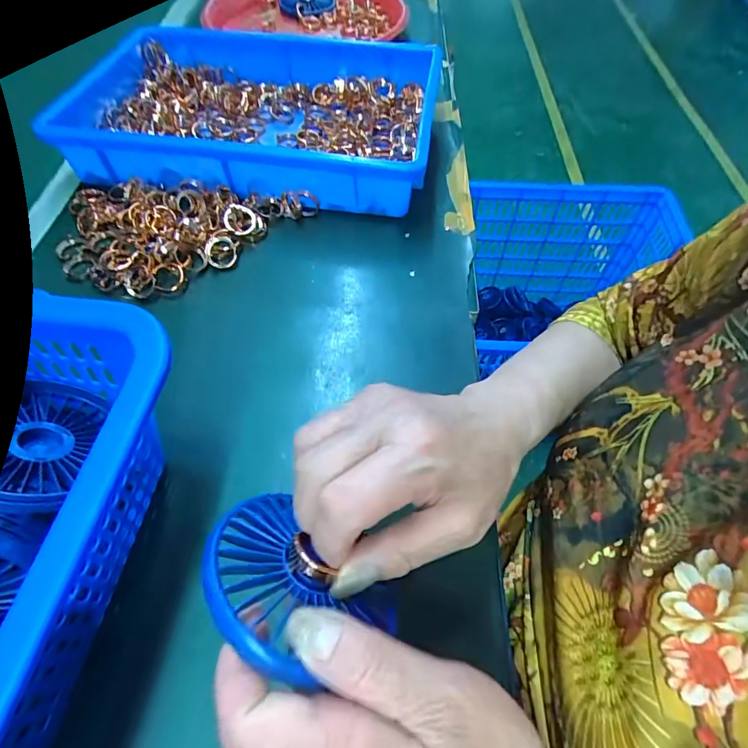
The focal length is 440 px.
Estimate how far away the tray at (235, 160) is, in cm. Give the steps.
Endpoints: (39, 113), (429, 153)
Physical size ~ 41.9 cm
Size in pixels = sqrt((429 - 39)**2 + (153 - 113)**2) = 392 px
Distance = focal length * physical size / size in pixels = 440 * 41.9 / 392 = 47.0 cm
